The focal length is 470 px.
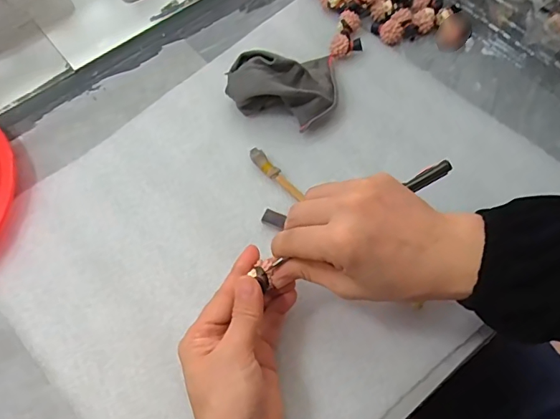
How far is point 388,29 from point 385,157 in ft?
0.46

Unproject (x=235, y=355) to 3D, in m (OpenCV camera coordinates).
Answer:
(-0.026, 0.085, 0.272)

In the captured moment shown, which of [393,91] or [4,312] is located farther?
[393,91]

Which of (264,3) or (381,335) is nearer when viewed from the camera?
(381,335)

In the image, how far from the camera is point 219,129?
420 millimetres

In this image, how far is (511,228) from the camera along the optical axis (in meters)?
0.27

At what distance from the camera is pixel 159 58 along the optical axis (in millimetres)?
471

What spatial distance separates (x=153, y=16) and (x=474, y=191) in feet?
1.20

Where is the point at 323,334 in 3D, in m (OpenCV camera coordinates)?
(0.031, 0.092, 0.341)

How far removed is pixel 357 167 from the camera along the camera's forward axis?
0.40 m

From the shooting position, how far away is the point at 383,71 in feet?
1.48

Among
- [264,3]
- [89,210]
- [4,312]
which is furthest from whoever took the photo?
[264,3]

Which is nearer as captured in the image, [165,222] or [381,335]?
[381,335]

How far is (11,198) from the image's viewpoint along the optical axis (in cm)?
38.8

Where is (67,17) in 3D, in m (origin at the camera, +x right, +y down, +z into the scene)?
(-0.227, -0.205, 0.499)

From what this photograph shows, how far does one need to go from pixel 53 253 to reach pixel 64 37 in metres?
0.24

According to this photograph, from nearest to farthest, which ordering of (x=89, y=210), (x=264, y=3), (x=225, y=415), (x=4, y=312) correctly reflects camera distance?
(x=225, y=415) < (x=4, y=312) < (x=89, y=210) < (x=264, y=3)

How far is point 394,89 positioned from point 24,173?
0.34 meters

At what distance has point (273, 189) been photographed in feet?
1.28

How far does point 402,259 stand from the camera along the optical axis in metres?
0.26

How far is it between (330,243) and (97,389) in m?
0.20

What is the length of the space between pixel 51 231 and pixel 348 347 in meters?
0.25

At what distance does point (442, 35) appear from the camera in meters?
0.47
